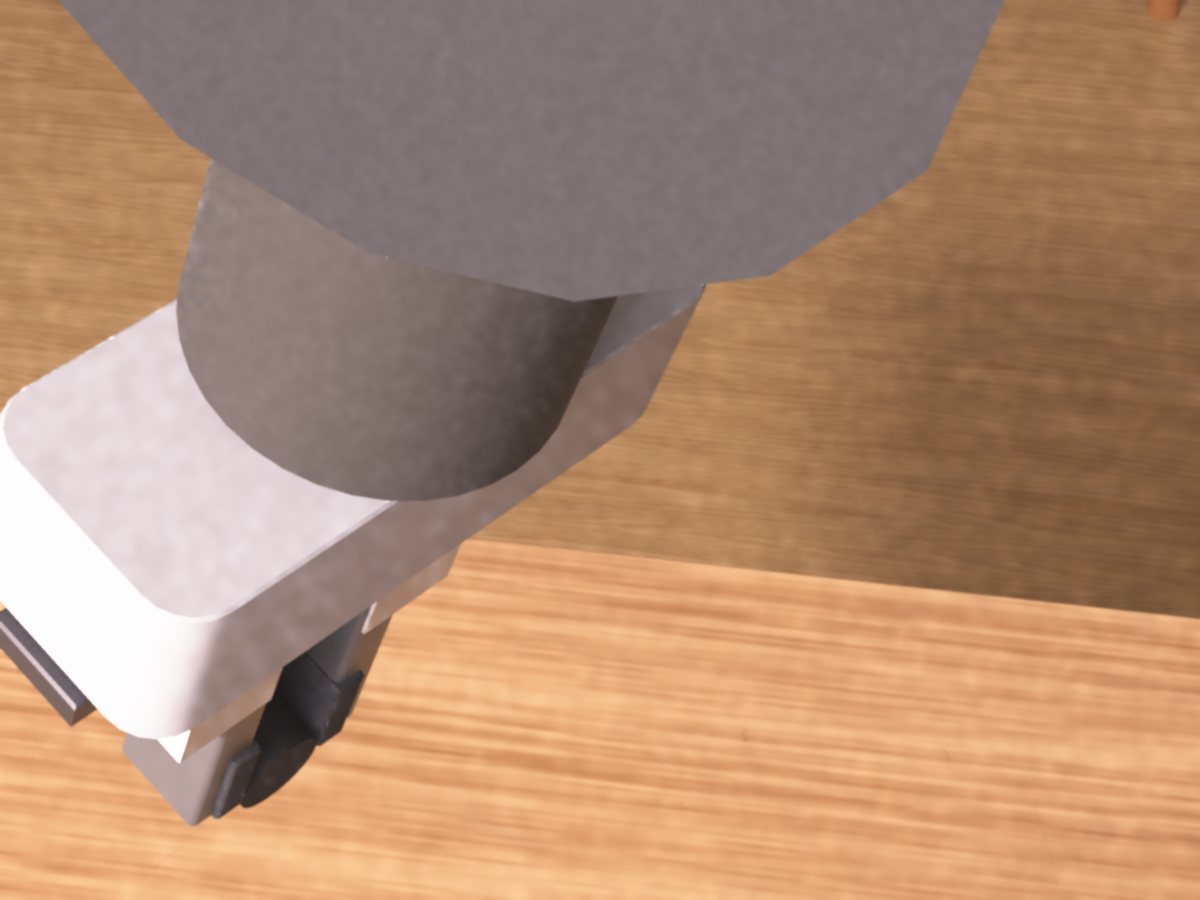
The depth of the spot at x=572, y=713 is 3 ft.
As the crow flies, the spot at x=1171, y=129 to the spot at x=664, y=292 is 6 ft.
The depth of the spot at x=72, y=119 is 8 ft.
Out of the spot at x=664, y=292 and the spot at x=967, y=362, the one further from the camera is the spot at x=967, y=362.
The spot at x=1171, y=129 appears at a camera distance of 8 ft.
